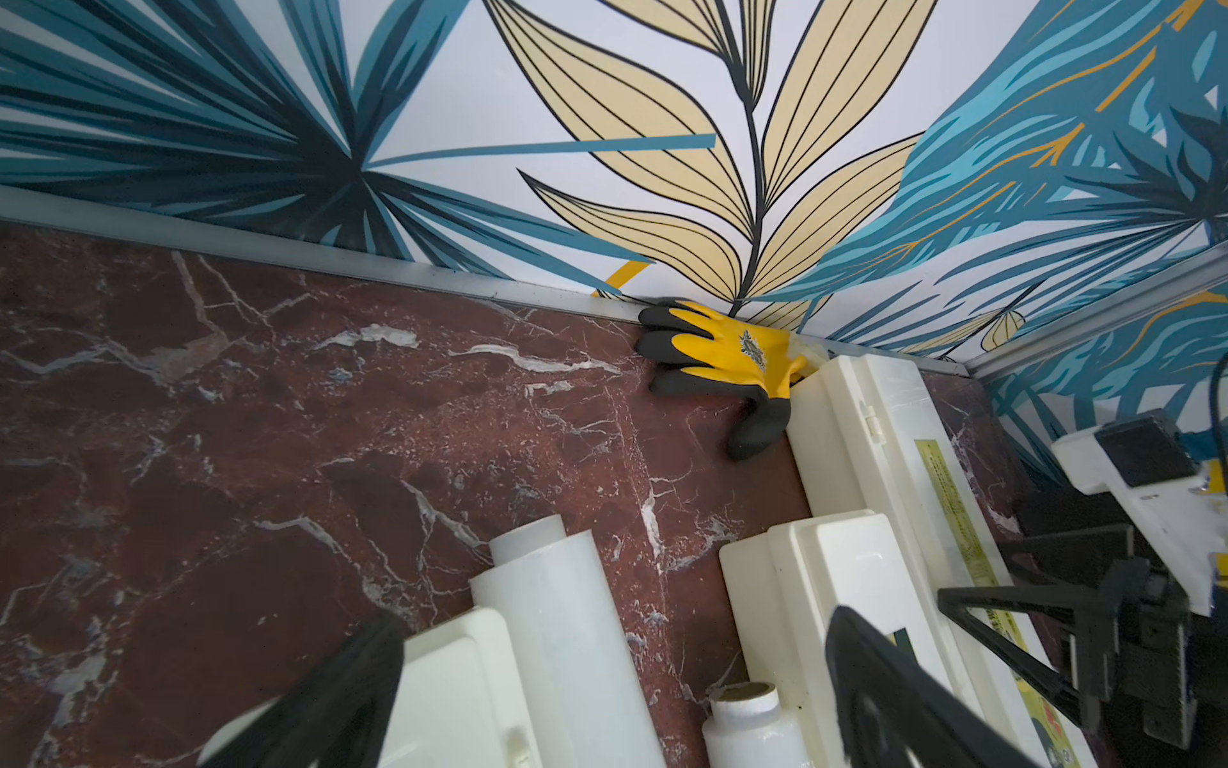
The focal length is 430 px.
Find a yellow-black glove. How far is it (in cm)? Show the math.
Position in the image: (723, 356)
Edges: (642, 324), (790, 411)
Apparent size = sqrt((790 - 642)^2 + (411 - 324)^2) = 172 px
Physical size ≈ 15.1 cm
Depth = focal length * physical size / apparent size = 430 * 15.1 / 172 = 37.8 cm
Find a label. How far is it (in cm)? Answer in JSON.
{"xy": [953, 502], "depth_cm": 32.7}
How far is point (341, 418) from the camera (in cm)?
24.6
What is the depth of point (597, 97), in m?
0.248
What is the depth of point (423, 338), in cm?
28.7
